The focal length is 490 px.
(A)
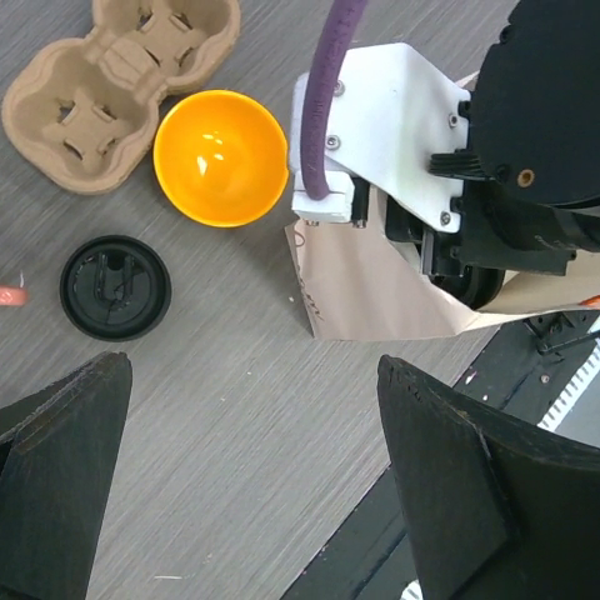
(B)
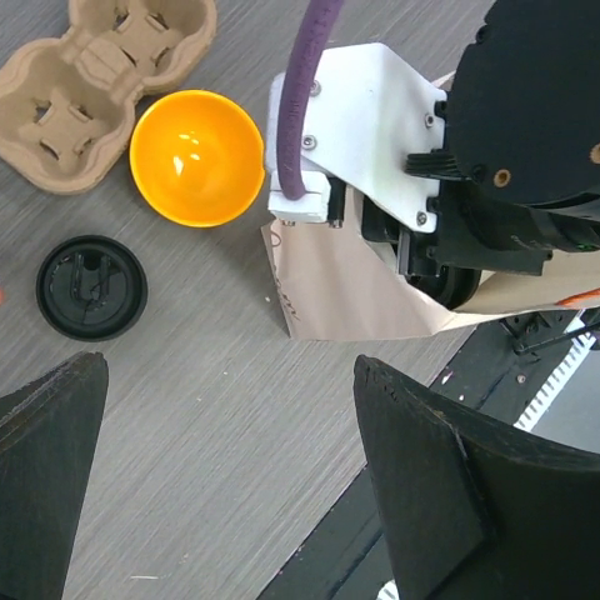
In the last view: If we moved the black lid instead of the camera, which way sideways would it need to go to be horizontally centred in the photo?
right
